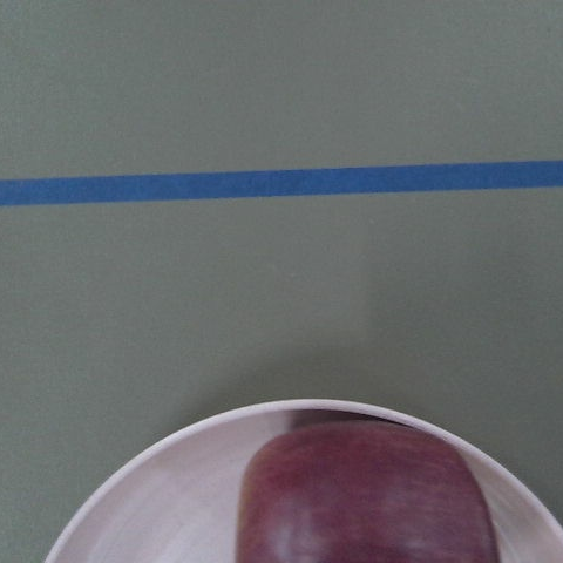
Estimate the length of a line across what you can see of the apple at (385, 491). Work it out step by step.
True size: about 7.3 cm
Edge pixels: (242, 491), (480, 491)
Apparent size = 480 - 242 = 238 px
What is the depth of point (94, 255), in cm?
21.4
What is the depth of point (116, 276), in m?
0.214
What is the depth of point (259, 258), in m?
0.212
